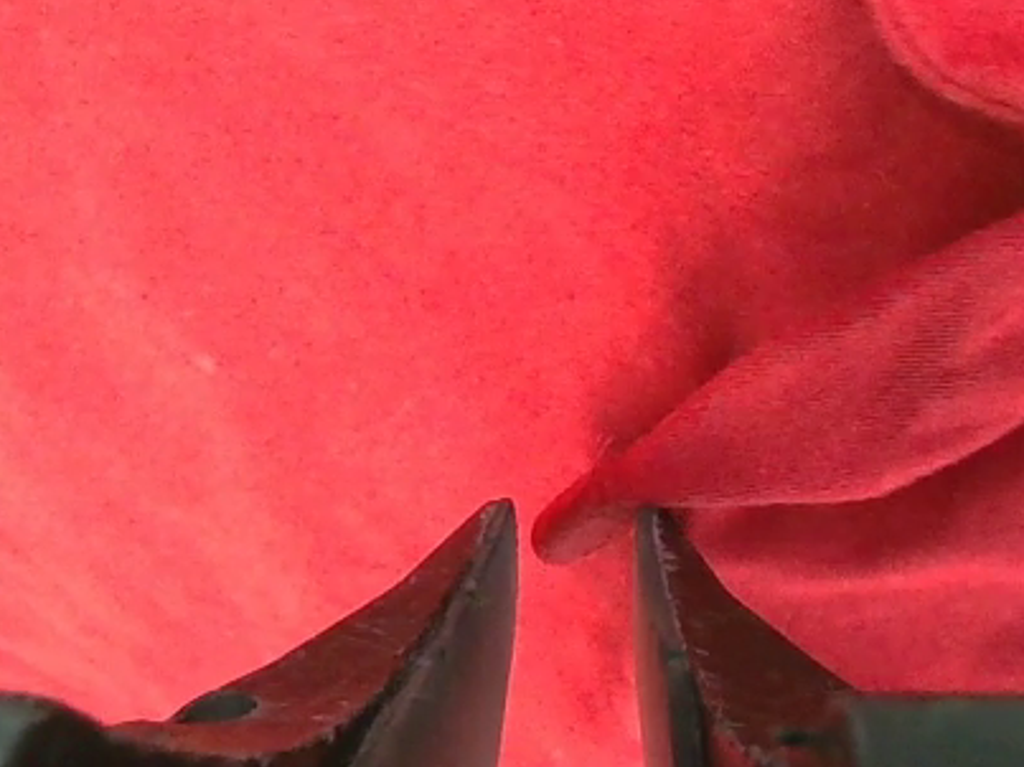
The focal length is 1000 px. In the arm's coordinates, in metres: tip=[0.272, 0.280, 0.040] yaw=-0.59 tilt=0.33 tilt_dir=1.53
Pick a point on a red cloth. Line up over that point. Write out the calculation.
Red cloth: at (285, 179)
Where the gripper would land: (589, 471)
Gap right in the image: about -0.048 m
Gap up in the image: about 0.043 m
Image right, in the arm's axes = (cos(yaw), sin(yaw)) = (cos(-0.59), sin(-0.59)) = (0.831, -0.556)
Image up, in the arm's axes = (-sin(yaw), cos(yaw)) = (0.556, 0.831)
Move = gap right * image right + gap up * image up = -0.048 * (0.831, -0.556) + 0.043 * (0.556, 0.831) = (-0.016, 0.062) m
Goal = tip + move = (0.272, 0.280) + (-0.016, 0.062) = (0.256, 0.342) m
Length of the move = sqrt((-0.016)^2 + 0.062^2) = 0.064 m
Already lined up (within 0.02 m)? 0.064 >= 0.02, so no
